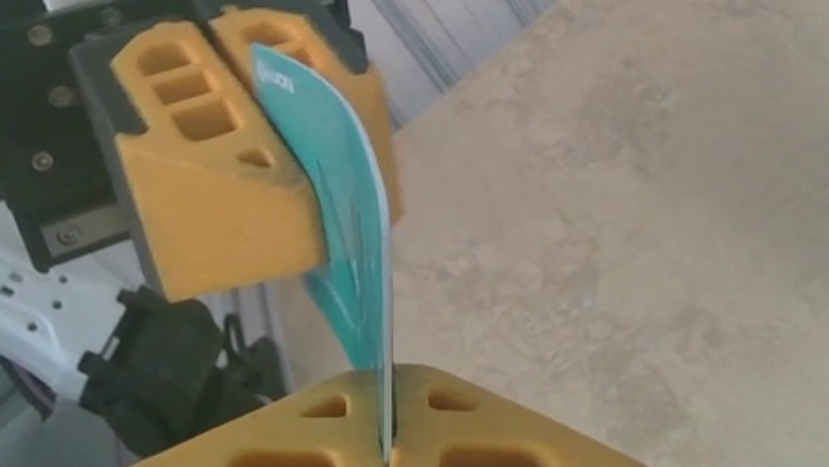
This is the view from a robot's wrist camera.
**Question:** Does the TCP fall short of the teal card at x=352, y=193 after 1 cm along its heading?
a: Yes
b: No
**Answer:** a

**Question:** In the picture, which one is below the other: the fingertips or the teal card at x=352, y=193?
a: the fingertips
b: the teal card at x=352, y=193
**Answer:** a

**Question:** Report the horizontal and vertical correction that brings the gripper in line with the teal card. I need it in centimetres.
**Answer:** left: 0.6 cm, up: 1.7 cm

